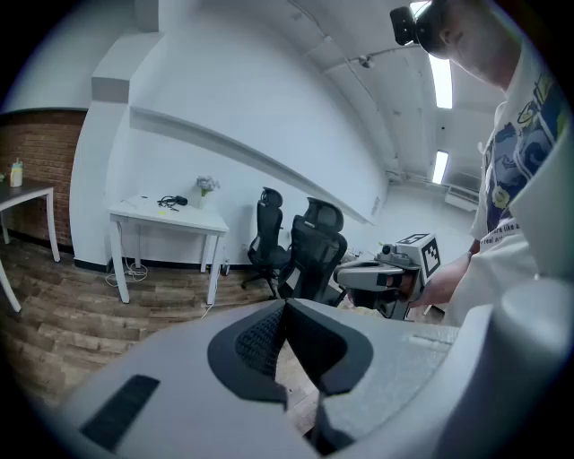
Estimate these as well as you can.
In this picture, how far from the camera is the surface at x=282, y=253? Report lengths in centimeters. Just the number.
155.1
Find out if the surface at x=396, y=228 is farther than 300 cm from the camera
Yes
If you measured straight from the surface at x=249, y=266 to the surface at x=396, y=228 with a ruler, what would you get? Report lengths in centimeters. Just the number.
490.1
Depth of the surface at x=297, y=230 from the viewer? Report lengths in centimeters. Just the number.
110.8
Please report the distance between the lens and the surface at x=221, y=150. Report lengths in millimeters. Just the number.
1283
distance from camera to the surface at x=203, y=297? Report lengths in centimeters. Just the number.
115.5
